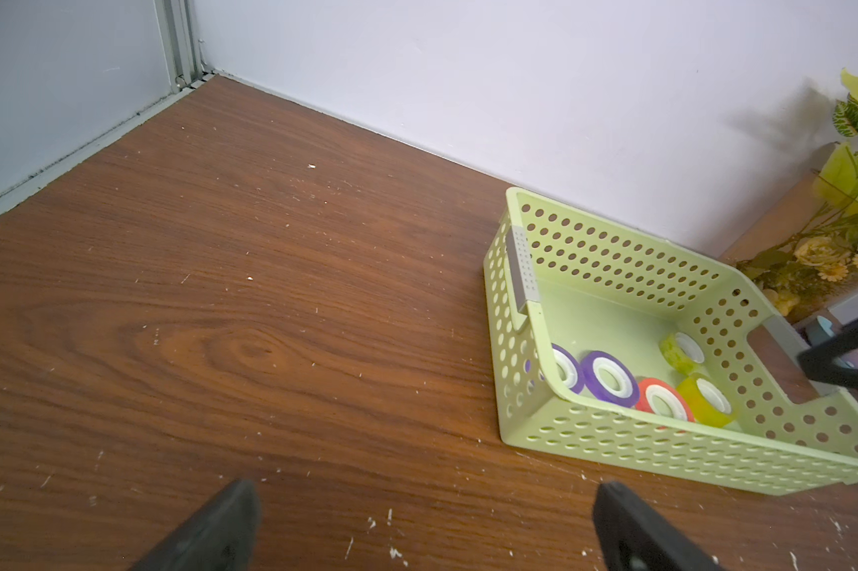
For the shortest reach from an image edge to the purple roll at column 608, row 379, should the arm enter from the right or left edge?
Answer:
Right
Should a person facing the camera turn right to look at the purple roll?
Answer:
No
